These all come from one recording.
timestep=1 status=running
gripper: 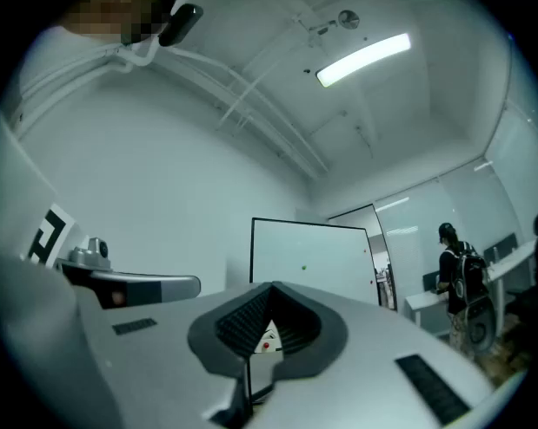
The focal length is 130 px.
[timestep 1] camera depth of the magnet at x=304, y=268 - 0.87 m
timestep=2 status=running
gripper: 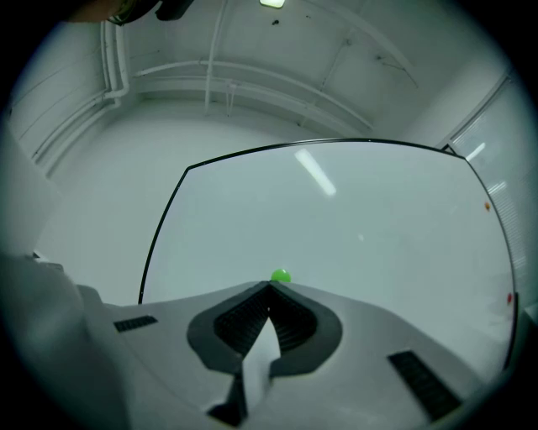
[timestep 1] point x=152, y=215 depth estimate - 0.73 m
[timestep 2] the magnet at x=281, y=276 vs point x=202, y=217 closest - the magnet at x=281, y=276
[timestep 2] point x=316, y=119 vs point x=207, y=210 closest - point x=207, y=210
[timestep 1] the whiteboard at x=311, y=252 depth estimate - 0.94 m
